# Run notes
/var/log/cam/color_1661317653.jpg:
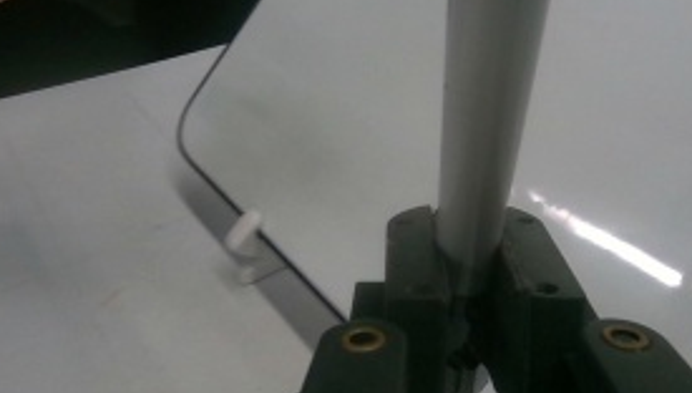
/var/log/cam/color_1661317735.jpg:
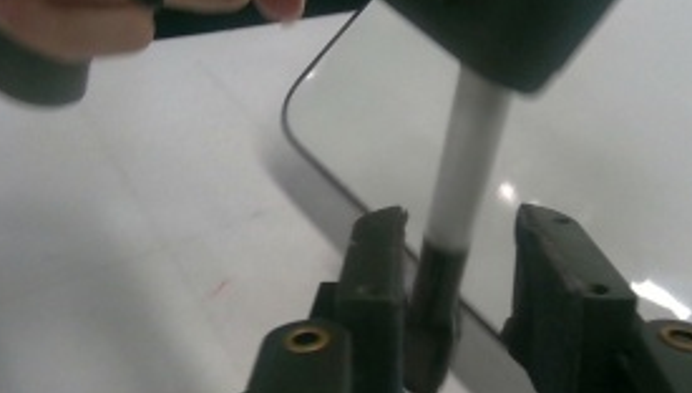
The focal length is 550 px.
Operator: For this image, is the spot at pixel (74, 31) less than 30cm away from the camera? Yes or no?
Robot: Yes.
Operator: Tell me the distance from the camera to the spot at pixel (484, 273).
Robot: The spot at pixel (484, 273) lies at roughly 21.9cm from the camera.
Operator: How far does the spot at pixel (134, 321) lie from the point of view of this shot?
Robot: The spot at pixel (134, 321) sits 24.9cm from the camera.
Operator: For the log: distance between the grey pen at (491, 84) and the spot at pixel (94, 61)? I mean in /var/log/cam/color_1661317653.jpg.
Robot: The distance from the grey pen at (491, 84) to the spot at pixel (94, 61) is 56.2cm.
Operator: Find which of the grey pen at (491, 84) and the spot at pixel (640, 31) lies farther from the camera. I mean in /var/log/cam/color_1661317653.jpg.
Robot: Of the grey pen at (491, 84) and the spot at pixel (640, 31), the one sitting further away is the spot at pixel (640, 31).
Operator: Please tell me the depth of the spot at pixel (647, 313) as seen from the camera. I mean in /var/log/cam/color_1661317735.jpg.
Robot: As far as I can tell, the spot at pixel (647, 313) is 18.0cm from the camera.
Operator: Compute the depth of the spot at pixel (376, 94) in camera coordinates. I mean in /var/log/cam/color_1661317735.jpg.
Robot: The distance from the camera to the spot at pixel (376, 94) is 29.5cm.
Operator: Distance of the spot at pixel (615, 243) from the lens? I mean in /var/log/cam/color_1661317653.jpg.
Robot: The camera sees the spot at pixel (615, 243) at a depth of 16.9cm.
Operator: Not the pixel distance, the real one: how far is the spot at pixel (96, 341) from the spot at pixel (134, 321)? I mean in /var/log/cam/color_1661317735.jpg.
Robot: The distance from the spot at pixel (96, 341) to the spot at pixel (134, 321) is 1.6cm.
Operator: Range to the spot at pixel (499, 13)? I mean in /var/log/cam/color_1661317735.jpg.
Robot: The spot at pixel (499, 13) sits 12.5cm from the camera.
